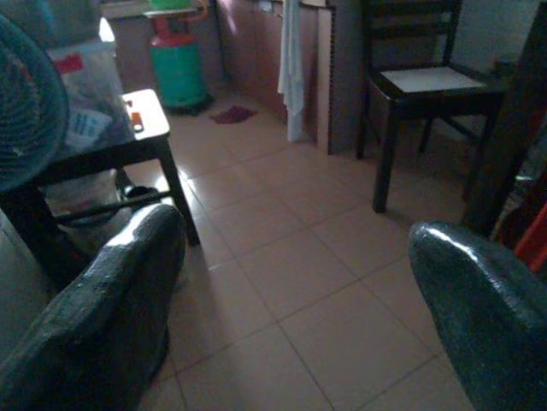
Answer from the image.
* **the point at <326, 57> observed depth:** 136 cm.
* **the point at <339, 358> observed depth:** 83 cm.
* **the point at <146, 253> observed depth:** 7 cm.
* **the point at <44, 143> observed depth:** 48 cm.
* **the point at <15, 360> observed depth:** 5 cm.
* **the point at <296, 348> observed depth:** 86 cm.
